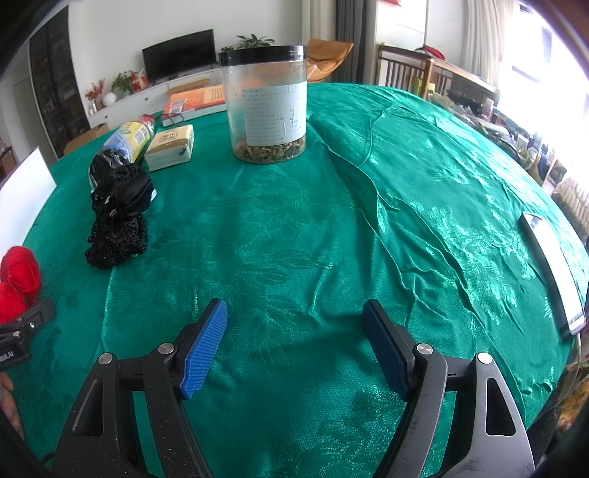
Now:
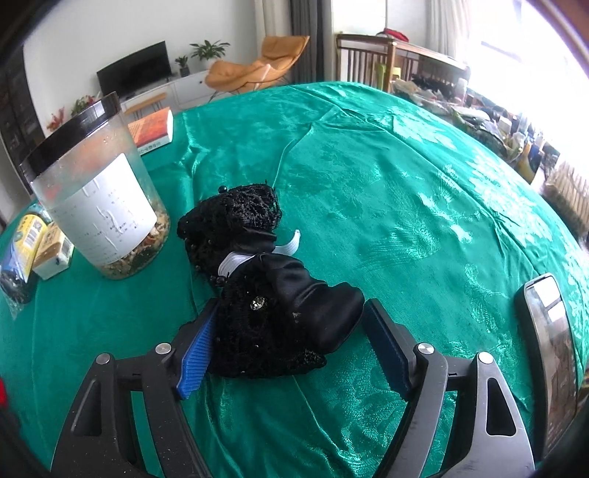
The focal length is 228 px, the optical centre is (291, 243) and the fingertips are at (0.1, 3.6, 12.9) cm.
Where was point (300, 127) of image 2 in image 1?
[373, 111]
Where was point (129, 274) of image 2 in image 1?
[278, 160]
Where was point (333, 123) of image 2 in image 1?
[396, 113]
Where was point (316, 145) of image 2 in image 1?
[389, 123]
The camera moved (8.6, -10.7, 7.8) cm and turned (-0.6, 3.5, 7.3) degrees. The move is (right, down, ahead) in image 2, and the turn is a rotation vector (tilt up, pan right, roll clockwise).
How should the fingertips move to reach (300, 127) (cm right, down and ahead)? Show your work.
Match in image 1: (373, 111)
Lens distortion: too large to triangulate
Depth ≈ 27.0 cm
Right of the camera ≈ 1.1 cm
Down from the camera ≈ -15.2 cm
From the fingertips = (right, down, depth) - fingertips = (1.1, -15.2, 27.0) - (0.1, 3.6, 12.9) = (1.0, -18.8, 14.1) cm
Between the fingers? no
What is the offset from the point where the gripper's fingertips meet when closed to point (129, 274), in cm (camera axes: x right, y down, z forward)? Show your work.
Match in image 1: (278, 160)
Lens distortion: too large to triangulate
Depth ≈ 13.8 cm
Right of the camera ≈ -12.1 cm
Down from the camera ≈ 2.3 cm
From the fingertips = (right, down, depth) - fingertips = (-12.1, 2.3, 13.8) - (0.1, 3.6, 12.9) = (-12.2, -1.3, 0.9) cm
Between the fingers? no
